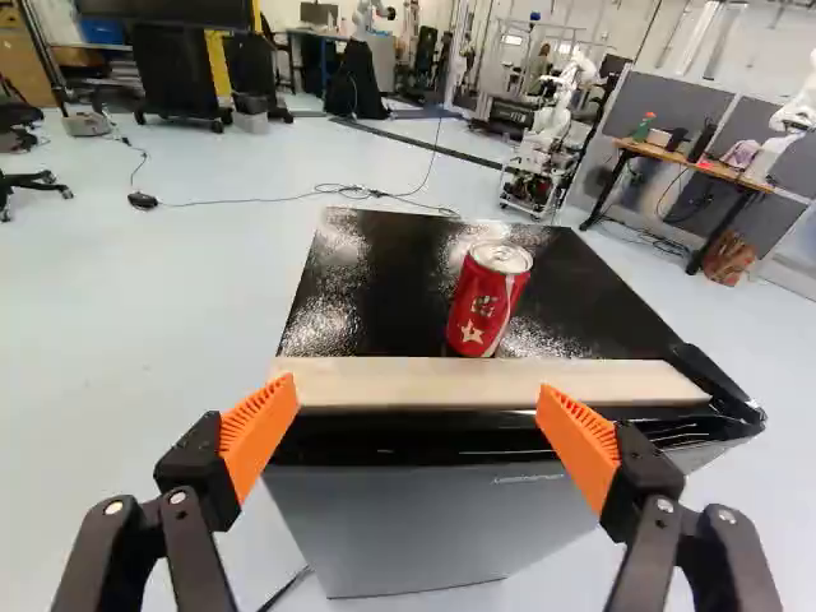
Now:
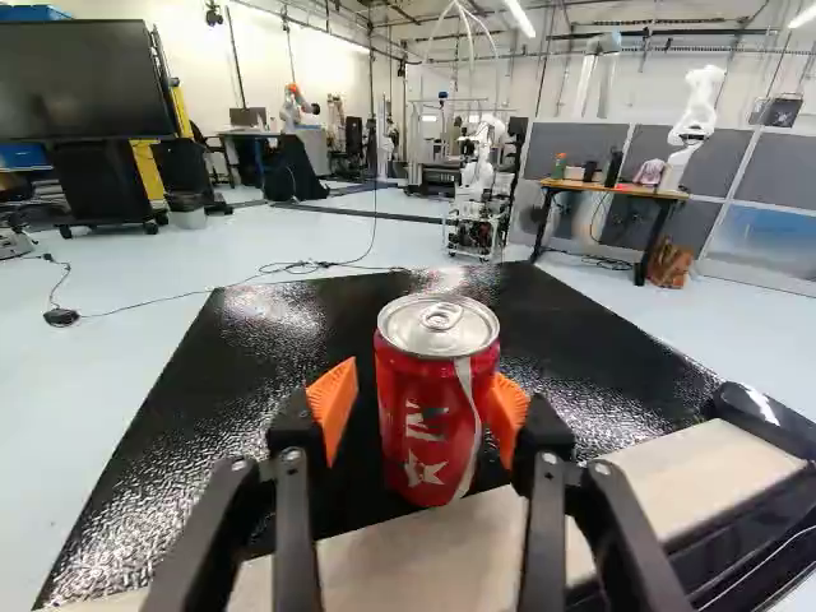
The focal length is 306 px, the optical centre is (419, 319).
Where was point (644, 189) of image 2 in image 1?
[728, 172]
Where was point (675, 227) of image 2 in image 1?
[749, 220]
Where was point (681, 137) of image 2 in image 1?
[784, 122]
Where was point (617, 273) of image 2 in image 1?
[670, 257]
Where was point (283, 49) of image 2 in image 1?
out of view
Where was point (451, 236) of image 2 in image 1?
[507, 186]
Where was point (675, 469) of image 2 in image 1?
[618, 377]
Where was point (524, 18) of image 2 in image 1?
out of view
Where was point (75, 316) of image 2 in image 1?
[155, 202]
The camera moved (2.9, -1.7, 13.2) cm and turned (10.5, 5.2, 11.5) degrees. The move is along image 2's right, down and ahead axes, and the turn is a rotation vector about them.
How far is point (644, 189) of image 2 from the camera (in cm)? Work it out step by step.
In image 1: (728, 172)
Lens distortion: too large to triangulate
Depth by eye ≈ 239.2 cm
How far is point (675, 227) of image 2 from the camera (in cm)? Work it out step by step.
In image 1: (749, 220)
Lens distortion: too large to triangulate
Depth by eye ≈ 272.7 cm
